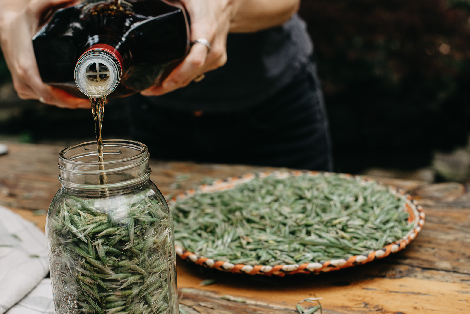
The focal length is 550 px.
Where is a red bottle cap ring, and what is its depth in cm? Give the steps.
Location: (107, 50)
Endpoints: (90, 46), (121, 57)
Span in pixels = √((121 − 90)² + (57 − 46)²) = 33 px
True span ≈ 2.7 cm
Depth = focal length × true span ÷ span in pixels = 550 × 2.7 ÷ 33 = 45.0 cm
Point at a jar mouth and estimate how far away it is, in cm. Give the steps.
Location: (112, 168)
Endpoints: (59, 168), (147, 160)
Span in pixels = √((147 − 59)² + (168 − 160)²) = 88 px
True span ≈ 7.3 cm
Depth = focal length × true span ÷ span in pixels = 550 × 7.3 ÷ 88 = 45.6 cm
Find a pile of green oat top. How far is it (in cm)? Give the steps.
Location: (290, 220)
Endpoints: (175, 226), (406, 213)
Span in pixels = √((406 − 175)² + (226 − 213)²) = 231 px
True span ≈ 27.0 cm
Depth = focal length × true span ÷ span in pixels = 550 × 27.0 ÷ 231 = 64.3 cm
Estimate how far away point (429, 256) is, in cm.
61.6
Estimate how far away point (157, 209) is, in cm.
46.4
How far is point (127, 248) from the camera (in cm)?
43.8
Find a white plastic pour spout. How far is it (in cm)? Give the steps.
Location: (99, 70)
Endpoints: (87, 95), (110, 46)
Span in pixels = √((110 − 87)² + (95 − 46)²) = 54 px
True span ≈ 4.3 cm
Depth = focal length × true span ÷ span in pixels = 550 × 4.3 ÷ 54 = 43.8 cm
